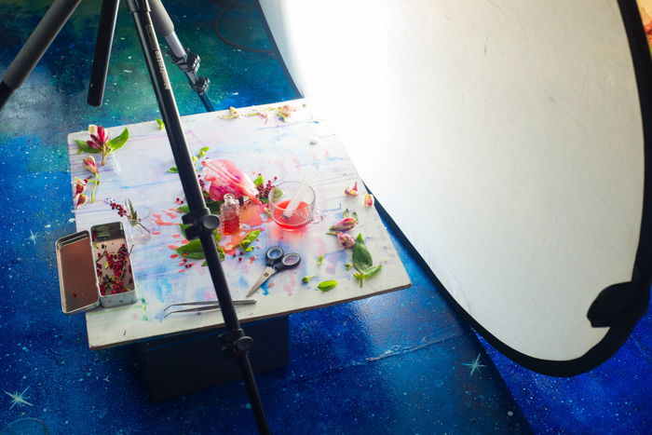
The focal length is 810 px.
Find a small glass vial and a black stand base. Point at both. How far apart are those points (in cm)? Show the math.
Small glass vial: at (230, 214), depth: about 144.5 cm
Black stand base: at (209, 359), depth: about 152.2 cm
Gap in the image plane: about 27.4 cm
Depth gap = 152.2 - 144.5 = 7.7 cm
Total distance = sqrt(gap in the image plane^2 + depth gap^2) = sqrt(27.4^2 + 7.7^2) = 28.5 cm
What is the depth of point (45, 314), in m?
1.698
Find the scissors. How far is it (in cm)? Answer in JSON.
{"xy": [276, 265], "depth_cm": 140.1}
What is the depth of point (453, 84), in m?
1.411
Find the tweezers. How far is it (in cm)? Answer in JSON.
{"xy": [203, 305], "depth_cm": 134.2}
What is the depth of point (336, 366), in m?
1.640
